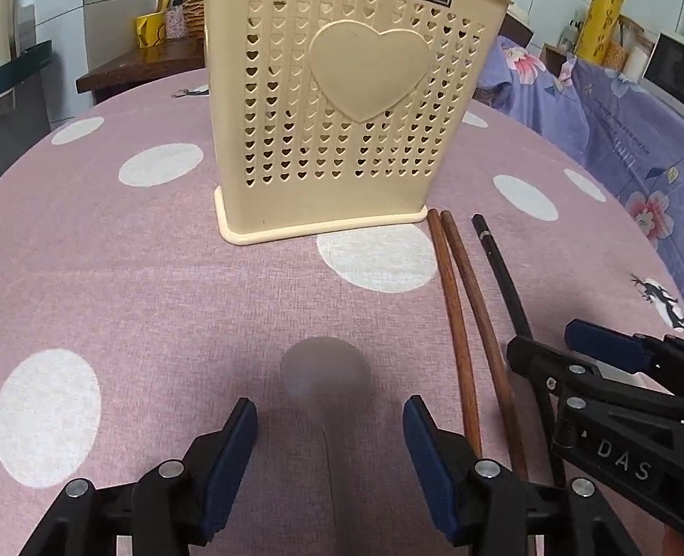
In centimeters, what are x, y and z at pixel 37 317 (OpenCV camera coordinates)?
(-16.3, 1.5, 12.8)

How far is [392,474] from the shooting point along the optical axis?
0.368ft

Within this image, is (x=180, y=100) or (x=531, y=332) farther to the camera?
(x=180, y=100)

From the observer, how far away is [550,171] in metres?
0.356

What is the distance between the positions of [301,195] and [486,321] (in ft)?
0.381

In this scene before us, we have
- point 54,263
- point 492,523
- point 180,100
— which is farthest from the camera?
point 180,100

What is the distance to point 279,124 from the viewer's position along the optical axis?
0.138 m

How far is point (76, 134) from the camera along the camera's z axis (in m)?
0.272

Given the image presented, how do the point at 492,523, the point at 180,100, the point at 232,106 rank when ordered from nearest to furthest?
the point at 492,523
the point at 232,106
the point at 180,100

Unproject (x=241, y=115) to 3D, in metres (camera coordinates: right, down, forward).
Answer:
(-0.041, -0.069, 0.127)

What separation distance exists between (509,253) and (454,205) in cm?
5.4

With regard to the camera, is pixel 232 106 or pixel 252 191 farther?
pixel 252 191

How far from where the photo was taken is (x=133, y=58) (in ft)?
1.841

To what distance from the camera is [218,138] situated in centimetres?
13.7

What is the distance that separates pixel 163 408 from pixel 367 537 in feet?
0.305

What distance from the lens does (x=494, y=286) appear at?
0.624ft

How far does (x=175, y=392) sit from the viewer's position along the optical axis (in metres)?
0.120

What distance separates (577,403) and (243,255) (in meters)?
0.165

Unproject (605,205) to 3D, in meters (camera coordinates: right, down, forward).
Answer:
(0.342, -0.105, 0.339)

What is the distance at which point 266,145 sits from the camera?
0.475 ft

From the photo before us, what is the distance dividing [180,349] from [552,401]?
0.594ft

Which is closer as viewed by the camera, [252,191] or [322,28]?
[322,28]

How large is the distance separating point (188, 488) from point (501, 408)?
13.2 cm
